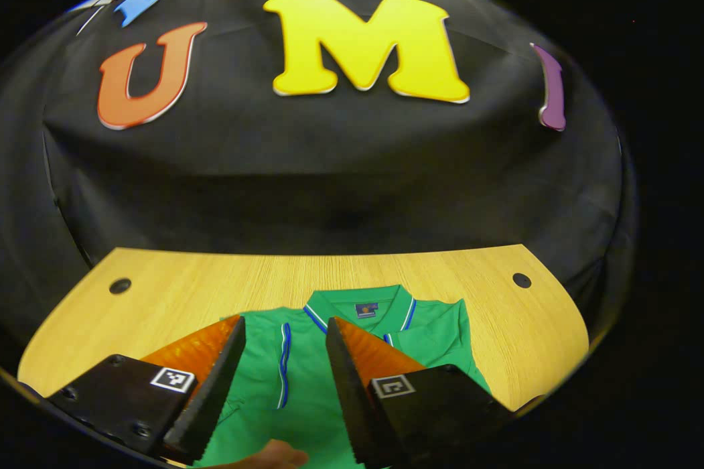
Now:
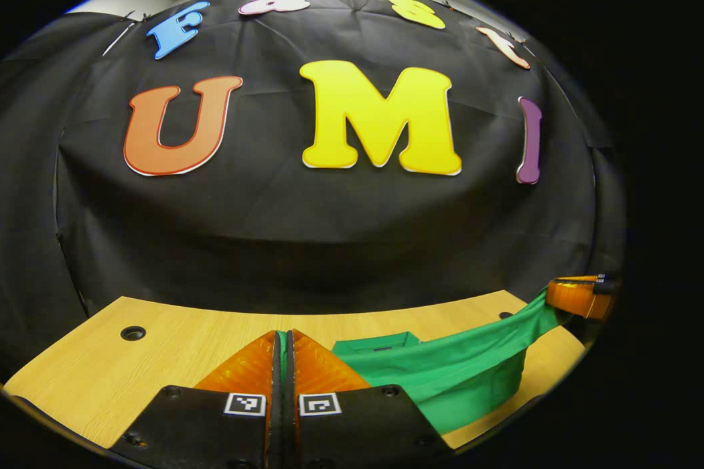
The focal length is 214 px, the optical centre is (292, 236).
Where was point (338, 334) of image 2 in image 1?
[320, 282]
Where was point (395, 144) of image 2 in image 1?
[382, 66]
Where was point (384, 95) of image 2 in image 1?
[365, 19]
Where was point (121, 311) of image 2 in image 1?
[114, 264]
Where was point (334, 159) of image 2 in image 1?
[309, 84]
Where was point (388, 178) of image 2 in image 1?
[377, 104]
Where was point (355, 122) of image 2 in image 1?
[331, 46]
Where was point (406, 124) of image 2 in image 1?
[394, 47]
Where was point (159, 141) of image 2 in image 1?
[128, 95]
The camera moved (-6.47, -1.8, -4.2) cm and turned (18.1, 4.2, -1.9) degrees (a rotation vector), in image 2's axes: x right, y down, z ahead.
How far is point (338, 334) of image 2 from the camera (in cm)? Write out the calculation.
Match in image 1: (320, 282)
Lens distortion: too large to triangulate
Estimated depth ≈ 34.5 cm
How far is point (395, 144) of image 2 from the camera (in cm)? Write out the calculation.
Match in image 1: (382, 66)
Lens distortion: too large to triangulate
Estimated depth ≈ 34.3 cm
